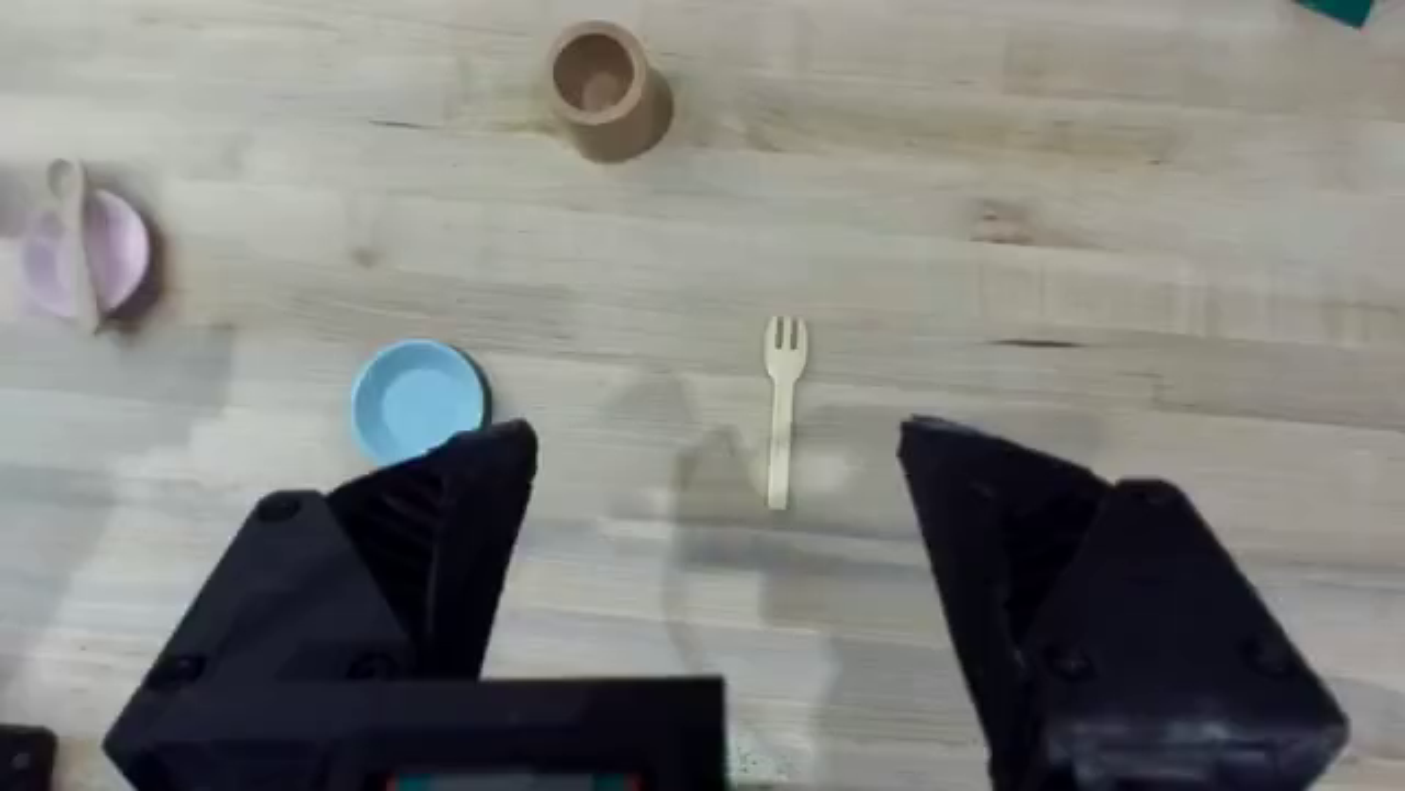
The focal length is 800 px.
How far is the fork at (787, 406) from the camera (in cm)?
46.9
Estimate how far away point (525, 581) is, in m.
0.470
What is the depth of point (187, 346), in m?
0.487
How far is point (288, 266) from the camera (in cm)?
48.9
